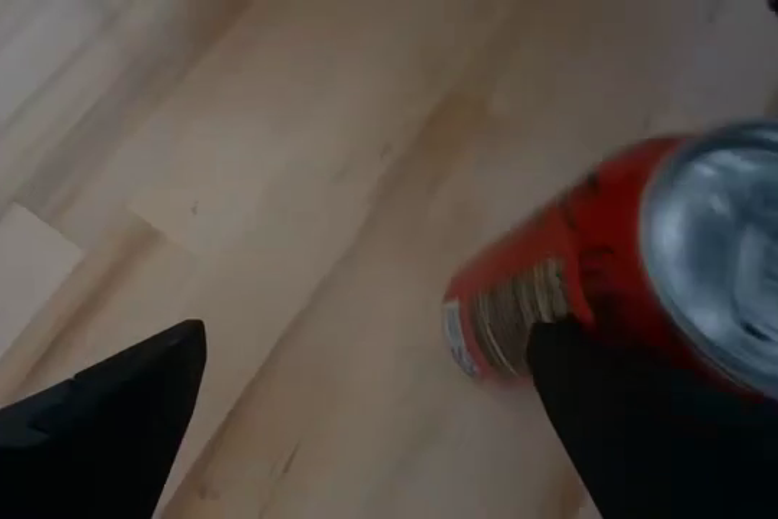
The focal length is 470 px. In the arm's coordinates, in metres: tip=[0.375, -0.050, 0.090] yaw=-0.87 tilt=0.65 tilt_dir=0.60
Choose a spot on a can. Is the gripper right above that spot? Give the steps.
Can: at (542, 289)
Where the gripper would land: (337, 372)
Gap right in the image ~ 0.041 m
Gap up in the image ~ 0.013 m
Image right, in the arm's axes = (cos(yaw), sin(yaw)) = (cos(-0.87), sin(-0.87)) = (0.645, -0.764)
Image up, in the arm's axes = (-sin(yaw), cos(yaw)) = (0.764, 0.645)
Move = gap right * image right + gap up * image up = 0.041 * (0.645, -0.764) + 0.013 * (0.764, 0.645) = (0.036, -0.023) m
Goal = tip + move = (0.375, -0.050) + (0.036, -0.023) = (0.411, -0.073) m
Distance to move = sqrt(0.036**2 + (-0.023)**2) = 0.043 m
Lined up (within 0.02 m)? 0.043 >= 0.02, so no
